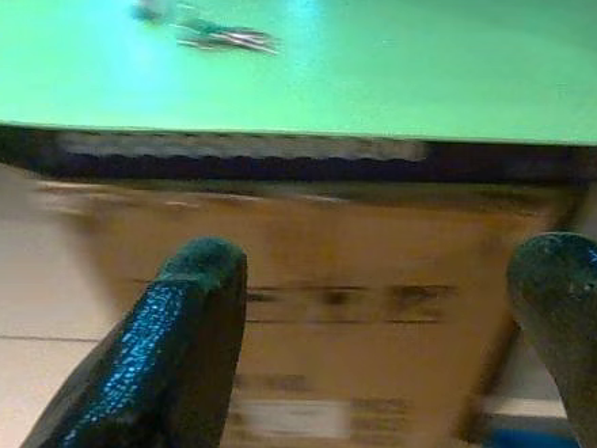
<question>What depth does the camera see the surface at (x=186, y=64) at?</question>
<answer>about 315 mm</answer>
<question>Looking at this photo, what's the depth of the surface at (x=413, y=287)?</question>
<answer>about 400 mm</answer>
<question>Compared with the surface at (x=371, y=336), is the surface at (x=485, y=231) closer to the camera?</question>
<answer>yes</answer>
